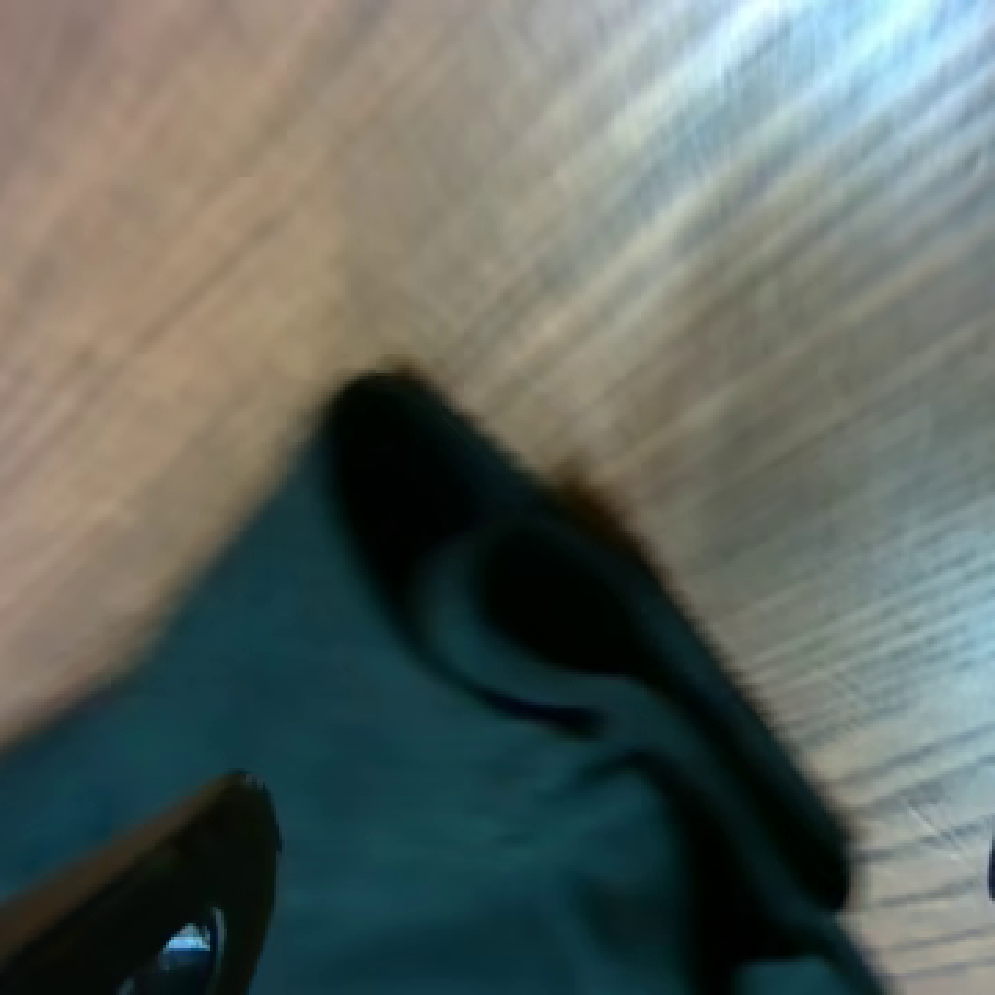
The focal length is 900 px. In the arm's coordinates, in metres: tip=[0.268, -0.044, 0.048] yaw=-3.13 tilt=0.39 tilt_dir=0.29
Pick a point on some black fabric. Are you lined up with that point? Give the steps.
Black fabric: pixel (429, 659)
Where the gripper would land: (770, 543)
Error right in the picture ≈ -0.069 m
Error up in the picture ≈ -0.044 m
Picture right, in the arm's axes = (cos(yaw), sin(yaw)) = (cos(-3.13), sin(-3.13)) = (-1.000, -0.012)
Picture up, in the arm's axes = (-sin(yaw), cos(yaw)) = (0.012, -1.000)
Move = error right × picture right + error up × picture up = -0.069 × (-1.000, -0.012) + (-0.044) × (0.012, -1.000) = (0.068, 0.045) m
Goal = tip + move = (0.268, -0.044) + (0.068, 0.045) = (0.336, 0.001) m
Distance to move = √(0.068² + 0.045²) = 0.082 m
Lined up (within 0.02 m)? 0.082 ≥ 0.02, so no
